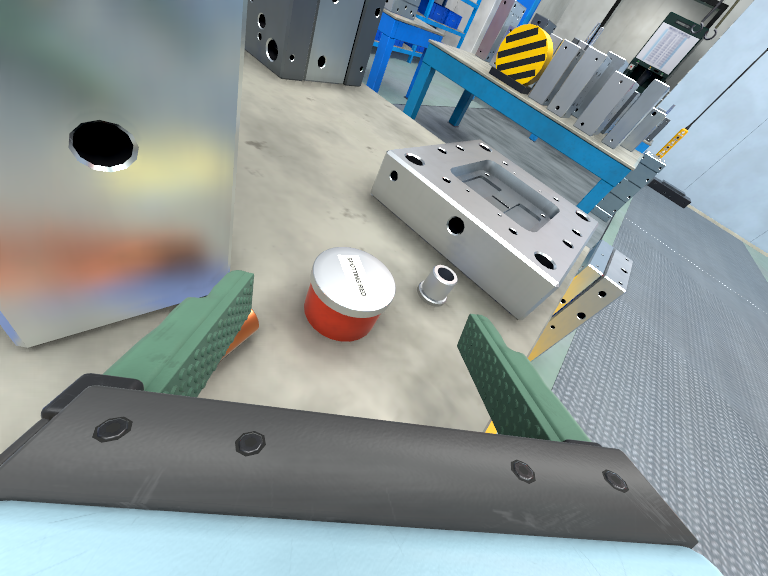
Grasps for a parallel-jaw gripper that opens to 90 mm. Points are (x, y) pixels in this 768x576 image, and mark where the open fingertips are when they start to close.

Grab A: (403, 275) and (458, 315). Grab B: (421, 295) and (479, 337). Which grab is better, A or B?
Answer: A

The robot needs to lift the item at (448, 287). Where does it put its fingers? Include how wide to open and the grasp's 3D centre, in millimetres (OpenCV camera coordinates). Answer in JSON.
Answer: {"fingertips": [[414, 278], [452, 305]], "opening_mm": 51, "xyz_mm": [55, 5, 356]}

